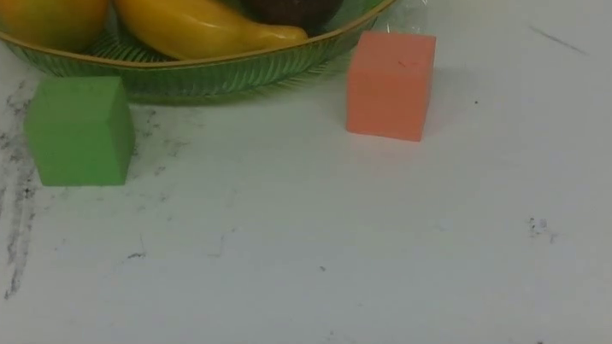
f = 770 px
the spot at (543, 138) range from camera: 35.5 centimeters
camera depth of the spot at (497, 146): 35.2 centimeters
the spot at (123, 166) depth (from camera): 33.8 centimeters
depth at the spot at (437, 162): 34.4 centimeters
